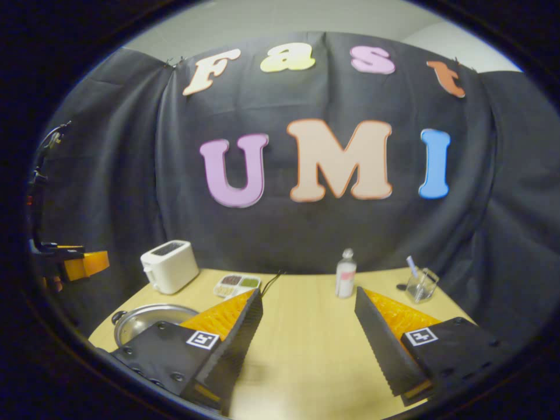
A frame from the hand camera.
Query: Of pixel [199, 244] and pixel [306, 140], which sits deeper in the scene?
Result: pixel [199, 244]
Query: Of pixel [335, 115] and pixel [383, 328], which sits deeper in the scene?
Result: pixel [335, 115]
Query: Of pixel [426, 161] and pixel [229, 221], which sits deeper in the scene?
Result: pixel [229, 221]
